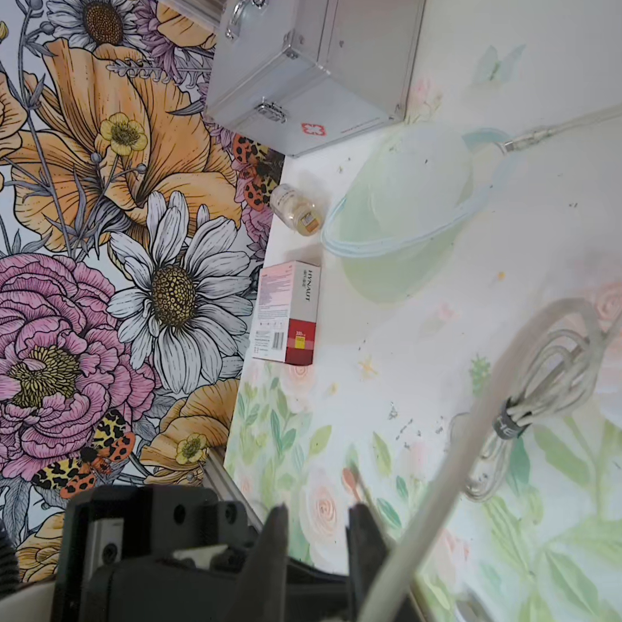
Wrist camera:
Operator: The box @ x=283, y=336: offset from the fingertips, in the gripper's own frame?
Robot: 50 millimetres to the left, 185 millimetres down, 383 millimetres forward
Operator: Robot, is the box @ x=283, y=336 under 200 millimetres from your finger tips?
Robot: no
